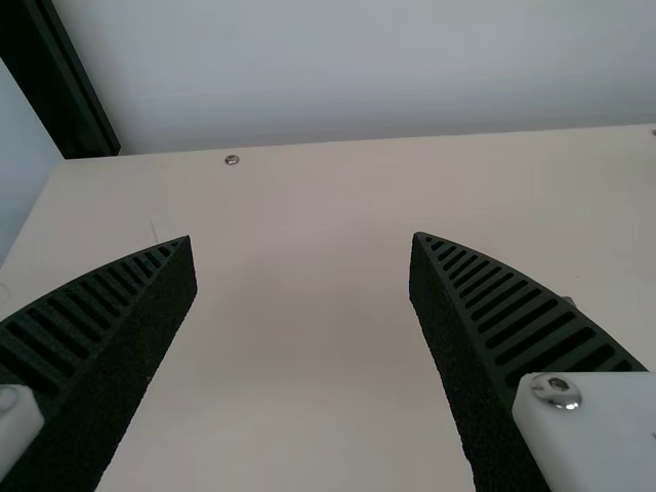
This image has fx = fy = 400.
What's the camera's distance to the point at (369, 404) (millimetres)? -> Estimated at 243 mm.
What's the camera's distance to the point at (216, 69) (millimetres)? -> Estimated at 386 mm.
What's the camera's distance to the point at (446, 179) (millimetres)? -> Estimated at 375 mm.
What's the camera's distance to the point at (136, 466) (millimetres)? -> Estimated at 221 mm.
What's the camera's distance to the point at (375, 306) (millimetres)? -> Estimated at 287 mm.
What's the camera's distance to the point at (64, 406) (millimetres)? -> Estimated at 71 mm.
